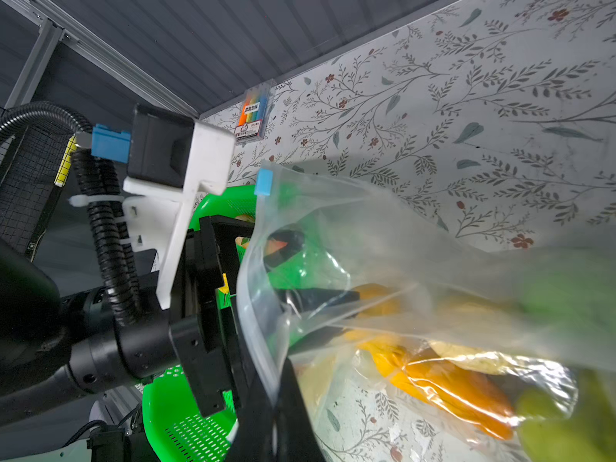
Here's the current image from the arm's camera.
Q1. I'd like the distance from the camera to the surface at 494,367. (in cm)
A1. about 21.8cm

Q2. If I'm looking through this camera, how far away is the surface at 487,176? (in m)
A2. about 0.315m

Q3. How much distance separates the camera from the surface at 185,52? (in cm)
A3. about 59.3cm

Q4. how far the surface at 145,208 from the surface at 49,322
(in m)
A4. about 0.068m

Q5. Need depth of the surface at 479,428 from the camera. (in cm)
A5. about 24.3cm

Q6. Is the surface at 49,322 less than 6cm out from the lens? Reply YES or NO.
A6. NO

